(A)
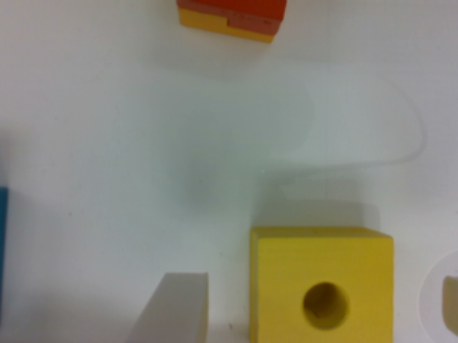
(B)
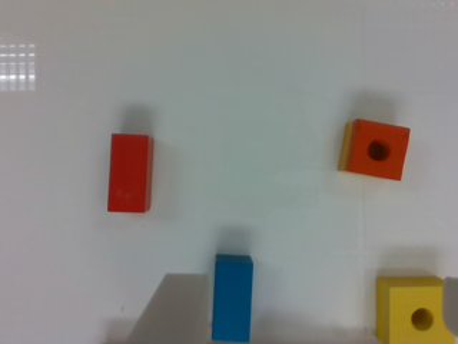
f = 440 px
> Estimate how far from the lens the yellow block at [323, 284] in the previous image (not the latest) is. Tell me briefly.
Roughly 7 in.
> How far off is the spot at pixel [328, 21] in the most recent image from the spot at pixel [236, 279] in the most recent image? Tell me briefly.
Approximately 9 in.
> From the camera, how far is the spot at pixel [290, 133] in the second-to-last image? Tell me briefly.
Close to 8 in.
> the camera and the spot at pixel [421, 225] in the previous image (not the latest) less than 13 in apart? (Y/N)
Y
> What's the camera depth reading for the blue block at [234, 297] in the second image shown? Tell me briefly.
The blue block at [234, 297] in the second image shown sits about 13 in away.
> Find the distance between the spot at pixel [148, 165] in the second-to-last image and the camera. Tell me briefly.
The spot at pixel [148, 165] in the second-to-last image sits about 7 in away.
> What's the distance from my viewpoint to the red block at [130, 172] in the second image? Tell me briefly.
Roughly 13 in.
